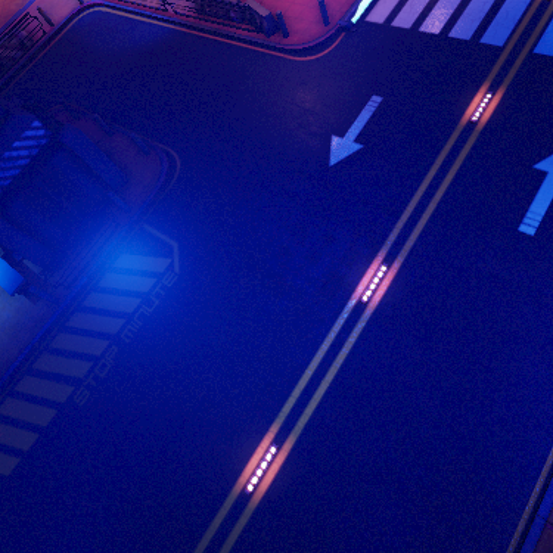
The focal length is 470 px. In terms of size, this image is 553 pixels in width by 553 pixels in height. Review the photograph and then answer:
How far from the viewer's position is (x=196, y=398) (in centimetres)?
1247

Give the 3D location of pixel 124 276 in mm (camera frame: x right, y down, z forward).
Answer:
(-4715, -76, 14686)

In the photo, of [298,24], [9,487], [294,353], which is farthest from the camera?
[298,24]

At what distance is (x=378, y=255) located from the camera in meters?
12.5

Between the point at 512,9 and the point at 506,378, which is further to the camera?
the point at 512,9

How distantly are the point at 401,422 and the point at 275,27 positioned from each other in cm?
1406

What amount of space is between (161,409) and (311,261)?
5485mm

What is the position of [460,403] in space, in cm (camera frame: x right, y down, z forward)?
(398, 266, 1066)

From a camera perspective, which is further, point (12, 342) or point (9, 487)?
point (12, 342)

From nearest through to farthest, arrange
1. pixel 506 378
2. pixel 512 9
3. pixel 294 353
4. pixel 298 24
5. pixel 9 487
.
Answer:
1. pixel 506 378
2. pixel 294 353
3. pixel 9 487
4. pixel 512 9
5. pixel 298 24

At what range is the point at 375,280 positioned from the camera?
40.0 ft

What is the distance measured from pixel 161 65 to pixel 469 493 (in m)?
17.6

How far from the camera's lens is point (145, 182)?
15.8 meters

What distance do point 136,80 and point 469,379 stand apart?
16.3 meters

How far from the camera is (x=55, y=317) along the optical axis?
1460cm

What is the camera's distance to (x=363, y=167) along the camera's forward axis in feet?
44.9

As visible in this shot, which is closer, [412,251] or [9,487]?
[412,251]

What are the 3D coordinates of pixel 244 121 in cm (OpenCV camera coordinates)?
(-113, -542, 1581)

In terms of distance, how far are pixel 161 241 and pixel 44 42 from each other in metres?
14.4

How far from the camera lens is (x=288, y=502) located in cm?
1096

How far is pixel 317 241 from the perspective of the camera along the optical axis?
1319cm

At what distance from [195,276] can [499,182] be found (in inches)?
345

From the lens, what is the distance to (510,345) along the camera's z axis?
10779 mm
